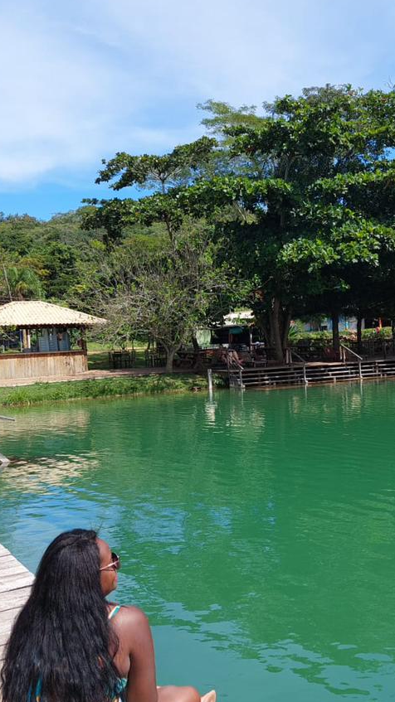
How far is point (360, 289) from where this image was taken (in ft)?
115

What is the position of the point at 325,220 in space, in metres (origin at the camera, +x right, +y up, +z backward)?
(5.02, 5.14, -27.97)

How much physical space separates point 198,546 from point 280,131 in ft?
74.1

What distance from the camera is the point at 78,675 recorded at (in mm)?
2724

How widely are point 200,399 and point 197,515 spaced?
1513 centimetres

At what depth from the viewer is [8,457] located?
16.0m

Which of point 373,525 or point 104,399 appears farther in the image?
point 104,399

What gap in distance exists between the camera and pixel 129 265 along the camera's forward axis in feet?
102

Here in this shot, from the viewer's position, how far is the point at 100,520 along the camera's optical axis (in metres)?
10.6

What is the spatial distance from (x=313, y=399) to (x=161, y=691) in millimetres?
22004

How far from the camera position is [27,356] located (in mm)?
32289

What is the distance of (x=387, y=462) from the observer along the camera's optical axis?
13791 mm

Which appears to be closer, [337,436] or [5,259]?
[337,436]

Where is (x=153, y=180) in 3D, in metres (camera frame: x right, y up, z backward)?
(-2.01, 7.92, -33.17)

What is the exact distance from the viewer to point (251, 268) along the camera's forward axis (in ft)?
95.4

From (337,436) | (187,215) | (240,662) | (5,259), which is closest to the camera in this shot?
(240,662)

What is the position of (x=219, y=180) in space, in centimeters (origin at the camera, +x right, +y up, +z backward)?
(88, 681, -2846)

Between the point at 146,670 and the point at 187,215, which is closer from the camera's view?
the point at 146,670

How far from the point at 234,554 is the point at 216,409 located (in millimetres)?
14487

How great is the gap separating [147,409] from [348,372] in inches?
422

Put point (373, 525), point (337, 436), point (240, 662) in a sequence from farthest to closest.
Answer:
point (337, 436), point (373, 525), point (240, 662)

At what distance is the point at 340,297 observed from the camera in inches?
1388

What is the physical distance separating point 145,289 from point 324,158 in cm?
975
